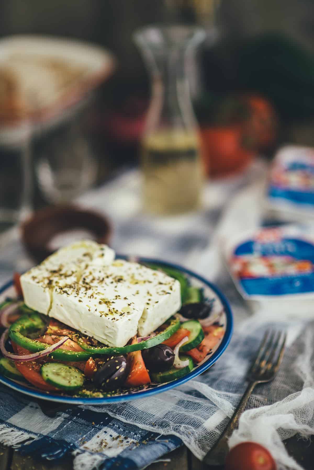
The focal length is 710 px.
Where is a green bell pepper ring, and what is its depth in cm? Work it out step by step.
Location: (136, 346)
Opposite edges: (82, 349), (178, 328)
Span in pixels = sqrt((178 - 82)^2 + (349 - 328)^2) = 98 px
Real span: about 7.2 cm
Distance from the camera = focal length * real span / span in pixels = 710 * 7.2 / 98 = 52.2 cm
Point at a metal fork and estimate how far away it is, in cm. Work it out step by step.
Location: (254, 378)
Opposite edges: (211, 464), (281, 332)
Span in pixels = sqrt((281 - 211)^2 + (464 - 332)^2) = 149 px
Real span: about 12.1 cm
Distance from the camera = focal length * real span / span in pixels = 710 * 12.1 / 149 = 57.7 cm
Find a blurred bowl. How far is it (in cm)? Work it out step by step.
Location: (62, 229)
Opposite edges: (22, 236), (108, 221)
Span in pixels = sqrt((108 - 22)^2 + (236 - 221)^2) = 87 px
Real span: about 9.1 cm
Distance from the camera = focal length * real span / span in pixels = 710 * 9.1 / 87 = 74.3 cm
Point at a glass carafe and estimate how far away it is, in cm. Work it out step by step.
Location: (170, 121)
Opposite edges: (168, 27), (172, 213)
Span in pixels = sqrt((172 - 168)^2 + (213 - 27)^2) = 186 px
Real span: about 21.2 cm
Distance from the camera = focal length * real span / span in pixels = 710 * 21.2 / 186 = 80.9 cm
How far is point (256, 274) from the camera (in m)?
0.659
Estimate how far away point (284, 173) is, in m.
0.848
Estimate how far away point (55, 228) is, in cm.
74.0
